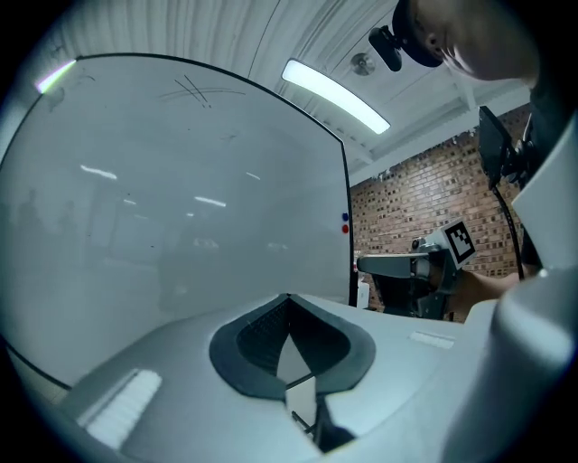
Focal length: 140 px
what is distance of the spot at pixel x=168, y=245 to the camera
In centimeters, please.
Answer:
about 17.7 cm
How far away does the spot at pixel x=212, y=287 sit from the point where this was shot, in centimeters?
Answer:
about 20.8 cm
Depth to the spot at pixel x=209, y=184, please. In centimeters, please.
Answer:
about 22.8 cm
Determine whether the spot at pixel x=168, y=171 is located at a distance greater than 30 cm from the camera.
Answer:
no
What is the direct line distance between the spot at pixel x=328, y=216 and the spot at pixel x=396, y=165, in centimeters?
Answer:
about 200.3 cm
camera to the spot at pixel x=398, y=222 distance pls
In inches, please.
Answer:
about 58.8 in
